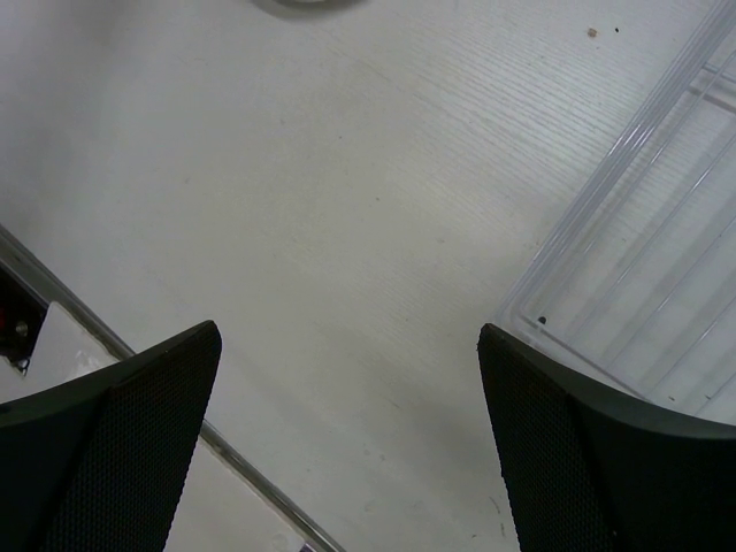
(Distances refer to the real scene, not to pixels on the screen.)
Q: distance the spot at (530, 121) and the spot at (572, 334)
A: 164 mm
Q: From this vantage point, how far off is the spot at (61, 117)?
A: 510 mm.
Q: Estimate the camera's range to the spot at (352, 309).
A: About 404 mm from the camera.
